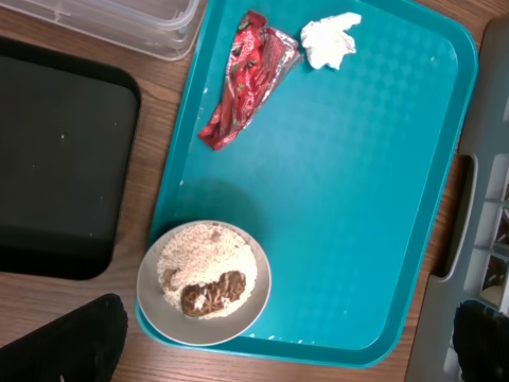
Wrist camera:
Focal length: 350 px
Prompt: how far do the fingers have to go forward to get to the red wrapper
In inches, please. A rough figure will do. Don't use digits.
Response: eleven inches

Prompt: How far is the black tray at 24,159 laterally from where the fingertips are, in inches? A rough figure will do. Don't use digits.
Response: left ten inches

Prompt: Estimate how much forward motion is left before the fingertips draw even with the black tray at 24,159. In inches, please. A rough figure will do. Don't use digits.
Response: nine inches

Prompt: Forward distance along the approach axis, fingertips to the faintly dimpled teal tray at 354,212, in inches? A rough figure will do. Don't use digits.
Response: eleven inches

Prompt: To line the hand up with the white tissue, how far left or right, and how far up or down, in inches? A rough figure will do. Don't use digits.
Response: right one inch / up two inches

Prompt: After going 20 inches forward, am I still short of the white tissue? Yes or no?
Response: no

